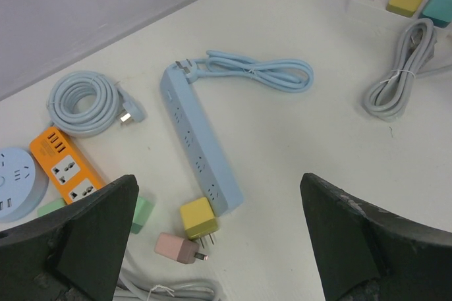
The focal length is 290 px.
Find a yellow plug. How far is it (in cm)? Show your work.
Position in the image: (196, 211)
Edge pixels: (184, 228), (215, 217)
Size in pixels = sqrt((215 - 184)^2 + (228 - 217)^2) = 33 px
True size ≈ 4.1 cm
Distance from the camera = focal length * true size / size in pixels = 290 * 4.1 / 33 = 36.0 cm
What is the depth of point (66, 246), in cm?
8.0
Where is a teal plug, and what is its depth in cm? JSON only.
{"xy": [143, 208], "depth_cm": 37.2}
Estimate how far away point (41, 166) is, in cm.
42.1
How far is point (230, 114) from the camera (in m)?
0.44
